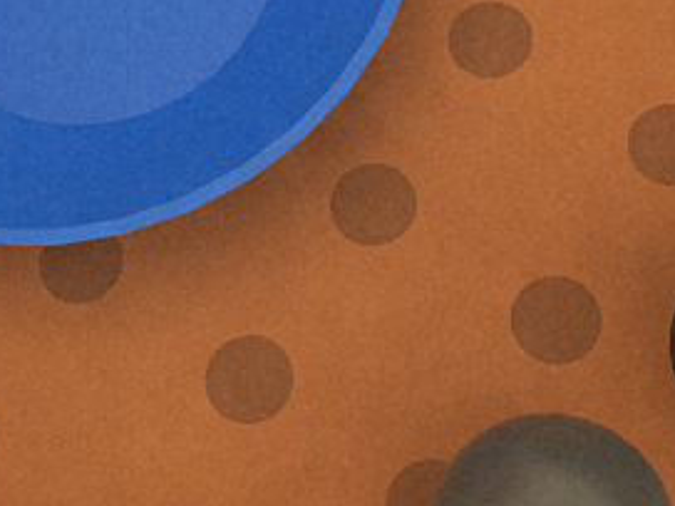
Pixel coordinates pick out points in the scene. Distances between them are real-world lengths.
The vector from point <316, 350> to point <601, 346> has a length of 5.5 centimetres.
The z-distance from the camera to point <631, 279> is 17.6 centimetres.
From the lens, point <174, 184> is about 16.9 centimetres away.
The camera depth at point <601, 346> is 17.3 centimetres.
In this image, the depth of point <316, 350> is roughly 17.8 centimetres.
